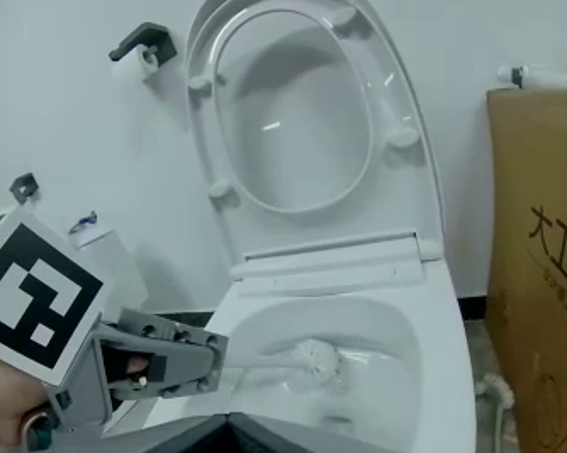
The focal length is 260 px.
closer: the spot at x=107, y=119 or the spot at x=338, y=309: The spot at x=338, y=309
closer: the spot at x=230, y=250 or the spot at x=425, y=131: The spot at x=425, y=131
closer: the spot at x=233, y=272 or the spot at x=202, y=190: The spot at x=233, y=272
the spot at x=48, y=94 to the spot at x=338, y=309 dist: 141.1 cm
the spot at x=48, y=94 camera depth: 83.8 cm
